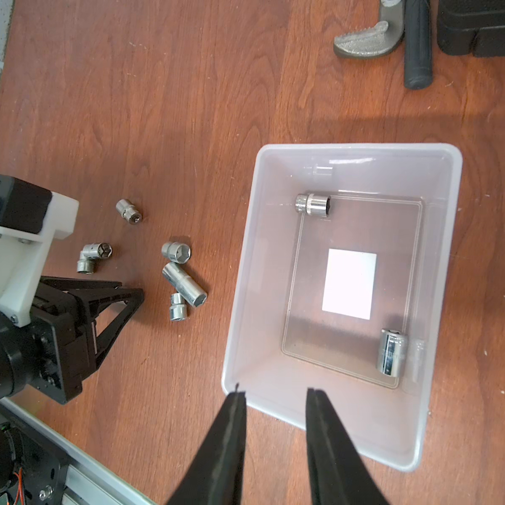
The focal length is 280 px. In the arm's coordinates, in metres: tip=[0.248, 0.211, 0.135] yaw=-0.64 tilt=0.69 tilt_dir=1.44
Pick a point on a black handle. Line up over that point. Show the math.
Black handle: at (413, 41)
Where the gripper would land: (343, 342)
Gap right in the image ≈ 0.057 m
Gap up in the image ≈ 0.203 m
Image right, in the arm's axes = (cos(yaw), sin(yaw)) = (cos(-0.64), sin(-0.64)) = (0.802, -0.597)
Image up, in the arm's axes = (-sin(yaw), cos(yaw)) = (0.597, 0.802)
Move = gap right × image right + gap up × image up = 0.057 × (0.802, -0.597) + 0.203 × (0.597, 0.802) = (0.167, 0.129) m
Target = tip + move = (0.248, 0.211) + (0.167, 0.129) = (0.415, 0.340) m
Distance to move = √(0.167² + 0.129²) = 0.211 m
Lined up already (within 0.02 m)? 0.211 ≥ 0.02, so no
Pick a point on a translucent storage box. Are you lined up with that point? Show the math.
Translucent storage box: at (340, 276)
Where the gripper would land: (343, 342)
Gap right in the image ≈ 0.000 m
Gap up in the image ≈ 0.046 m
Image right, in the arm's axes = (cos(yaw), sin(yaw)) = (cos(-0.64), sin(-0.64)) = (0.802, -0.597)
Image up, in the arm's axes = (-sin(yaw), cos(yaw)) = (0.597, 0.802)
Move = gap right × image right + gap up × image up = 0.000 × (0.802, -0.597) + 0.046 × (0.597, 0.802) = (0.027, 0.037) m
Target = tip + move = (0.248, 0.211) + (0.027, 0.037) = (0.275, 0.248) m
Distance to move = √(0.027² + 0.037²) = 0.046 m
Lined up (within 0.02 m)? 0.046 ≥ 0.02, so no
